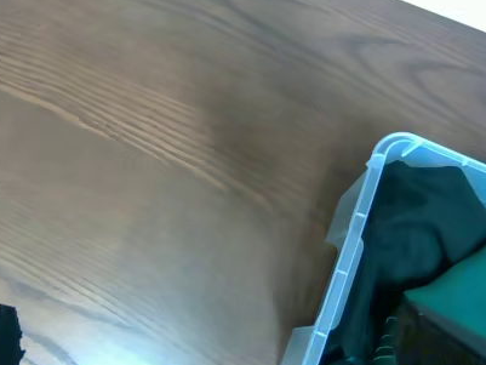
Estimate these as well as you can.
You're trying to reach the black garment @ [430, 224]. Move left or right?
Right, as far as I can tell.
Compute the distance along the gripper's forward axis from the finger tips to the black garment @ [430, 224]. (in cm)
Close to 22.2 cm.
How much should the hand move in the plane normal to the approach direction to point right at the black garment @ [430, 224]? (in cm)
Move the gripper 20.5 cm to the right and 11.0 cm down.
